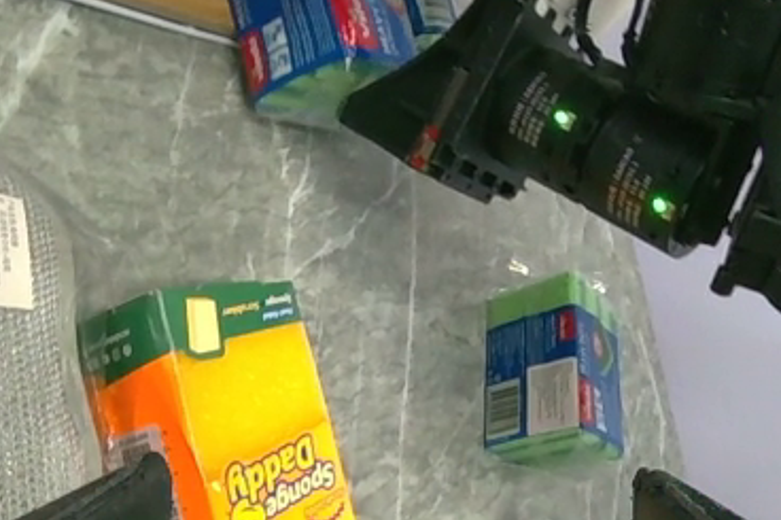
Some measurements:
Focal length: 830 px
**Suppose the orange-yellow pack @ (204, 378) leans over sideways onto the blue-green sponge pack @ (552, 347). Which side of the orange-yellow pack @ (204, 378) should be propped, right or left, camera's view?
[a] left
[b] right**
[b]

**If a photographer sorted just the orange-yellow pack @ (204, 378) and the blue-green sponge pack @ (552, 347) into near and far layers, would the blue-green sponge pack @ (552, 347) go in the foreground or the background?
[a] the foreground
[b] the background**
[b]

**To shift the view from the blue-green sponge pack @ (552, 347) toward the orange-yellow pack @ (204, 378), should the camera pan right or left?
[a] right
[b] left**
[b]

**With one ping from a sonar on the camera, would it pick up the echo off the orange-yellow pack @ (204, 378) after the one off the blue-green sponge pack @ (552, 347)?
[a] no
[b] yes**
[a]

